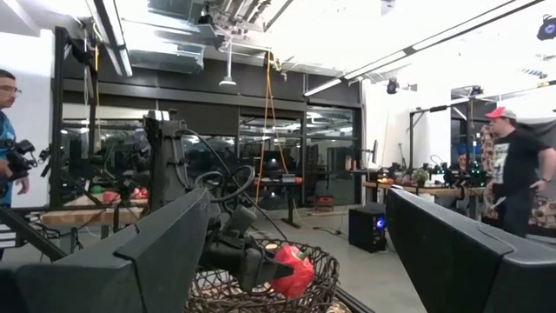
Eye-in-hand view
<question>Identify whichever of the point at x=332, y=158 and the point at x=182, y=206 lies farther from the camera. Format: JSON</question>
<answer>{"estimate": "point at x=332, y=158"}</answer>
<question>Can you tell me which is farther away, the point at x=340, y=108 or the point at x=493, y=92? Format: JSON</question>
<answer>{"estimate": "point at x=340, y=108"}</answer>
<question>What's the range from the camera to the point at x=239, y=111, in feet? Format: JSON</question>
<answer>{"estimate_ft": 16.0}</answer>
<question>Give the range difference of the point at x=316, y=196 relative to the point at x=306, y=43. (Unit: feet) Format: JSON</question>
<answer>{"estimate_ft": 3.2}</answer>
